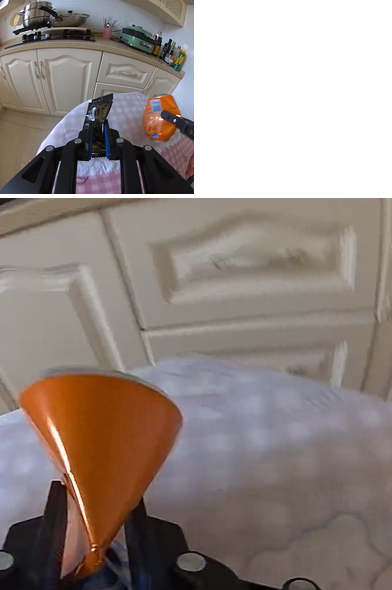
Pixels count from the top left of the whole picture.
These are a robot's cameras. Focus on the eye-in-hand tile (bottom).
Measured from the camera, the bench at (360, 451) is 19.1cm away.
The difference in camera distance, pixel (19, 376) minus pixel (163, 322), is 9.3cm.
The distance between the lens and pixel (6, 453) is 22.1cm.
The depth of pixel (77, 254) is 50.5cm.
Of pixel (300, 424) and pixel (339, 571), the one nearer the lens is pixel (339, 571).
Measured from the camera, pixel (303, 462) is 19.2cm away.
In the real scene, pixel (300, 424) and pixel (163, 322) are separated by 42.7cm, point to point.
